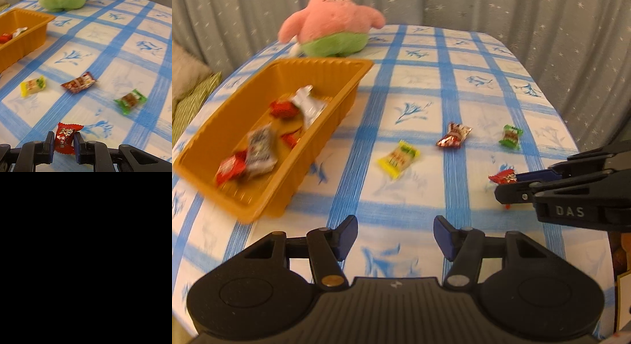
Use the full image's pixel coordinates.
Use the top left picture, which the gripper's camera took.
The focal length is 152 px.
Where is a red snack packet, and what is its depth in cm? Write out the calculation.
Pixel: (66, 138)
Edges: (64, 154), (70, 124)
Size in the image = √((70 - 64)² + (154 - 124)²) = 31 px
True size ≈ 3.0 cm
Depth = focal length × true size / size in the image = 152 × 3.0 / 31 = 14.7 cm
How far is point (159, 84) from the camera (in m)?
0.21
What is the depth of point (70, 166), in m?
0.17
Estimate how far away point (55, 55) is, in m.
0.30
